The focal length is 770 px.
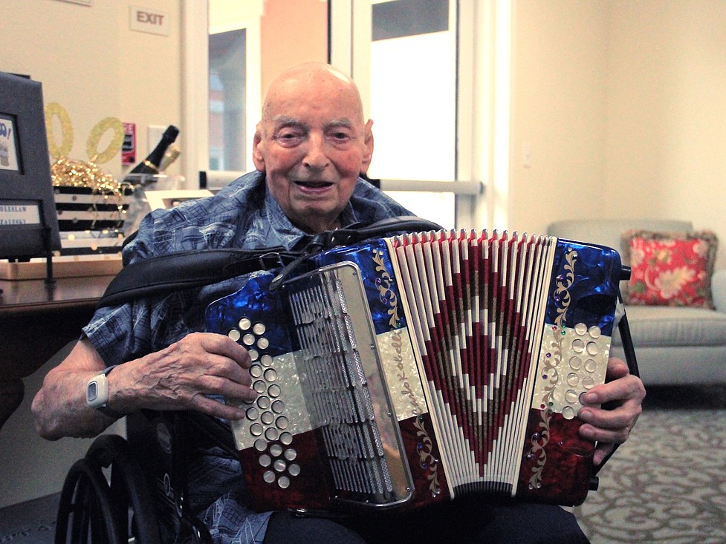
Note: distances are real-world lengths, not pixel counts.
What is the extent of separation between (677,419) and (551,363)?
254 centimetres

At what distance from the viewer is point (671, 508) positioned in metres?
2.28

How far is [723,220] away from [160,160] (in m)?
3.18

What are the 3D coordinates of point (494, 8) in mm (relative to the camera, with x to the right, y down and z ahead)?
(665, -1333, 3871)

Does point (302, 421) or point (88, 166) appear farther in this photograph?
point (88, 166)

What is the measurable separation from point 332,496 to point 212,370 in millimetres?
232

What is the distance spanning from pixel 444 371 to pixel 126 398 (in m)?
0.43

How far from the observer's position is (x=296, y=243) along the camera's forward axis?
4.13ft

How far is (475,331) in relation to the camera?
102 centimetres

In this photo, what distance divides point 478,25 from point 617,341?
1.73m

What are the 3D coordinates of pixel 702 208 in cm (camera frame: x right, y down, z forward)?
(184, -34, 413)

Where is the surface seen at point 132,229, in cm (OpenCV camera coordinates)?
(-53, -10, 177)

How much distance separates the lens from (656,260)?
370 centimetres

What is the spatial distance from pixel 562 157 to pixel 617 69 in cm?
71

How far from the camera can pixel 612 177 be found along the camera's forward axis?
4.56m

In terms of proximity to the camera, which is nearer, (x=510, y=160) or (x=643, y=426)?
(x=643, y=426)

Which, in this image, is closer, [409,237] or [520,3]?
[409,237]

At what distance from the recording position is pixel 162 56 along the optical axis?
2.43 metres

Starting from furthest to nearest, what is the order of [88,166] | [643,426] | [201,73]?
[643,426] > [201,73] > [88,166]

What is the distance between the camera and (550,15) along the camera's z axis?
13.4 feet

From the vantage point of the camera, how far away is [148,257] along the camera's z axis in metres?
1.17

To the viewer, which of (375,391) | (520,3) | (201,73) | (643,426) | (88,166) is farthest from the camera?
(520,3)

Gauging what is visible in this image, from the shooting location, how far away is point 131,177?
1837 mm
